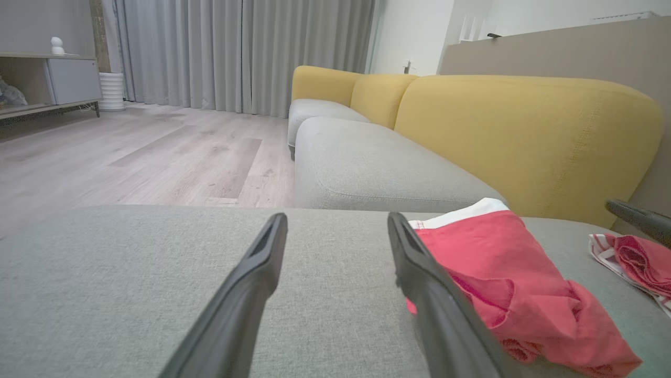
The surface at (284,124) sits 3002 millimetres from the camera.
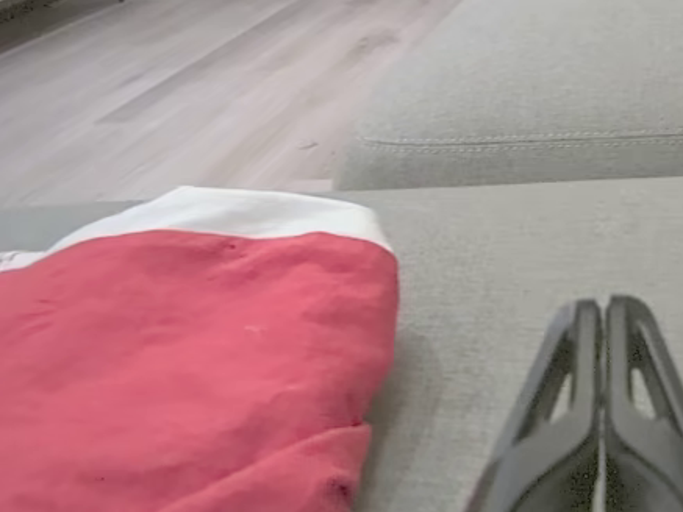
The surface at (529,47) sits 608 millimetres from the camera.
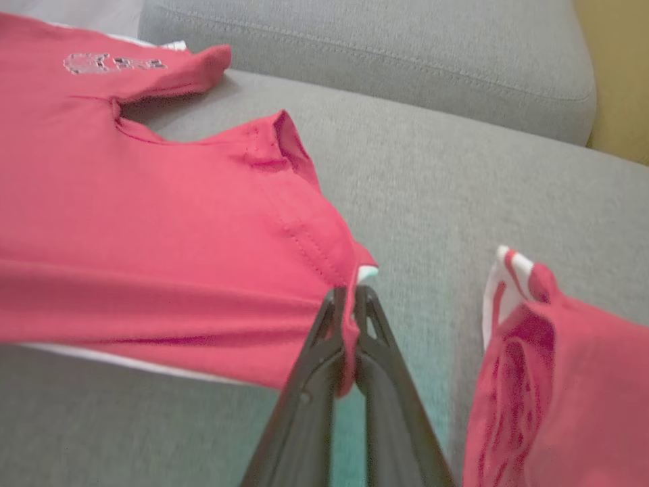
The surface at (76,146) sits 175 millimetres from the camera.
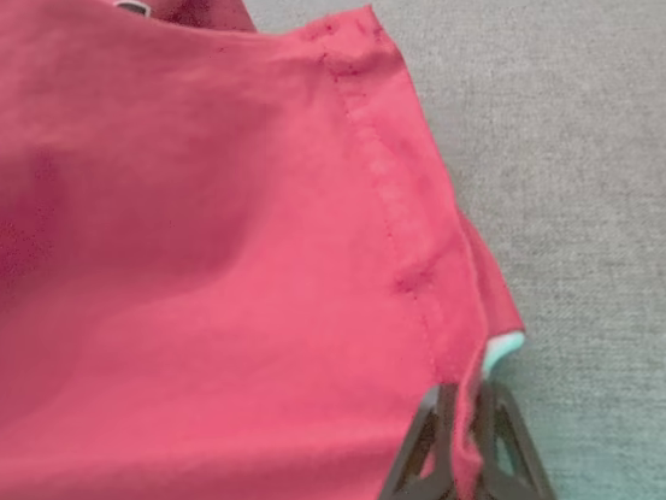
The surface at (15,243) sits 138 millimetres from the camera.
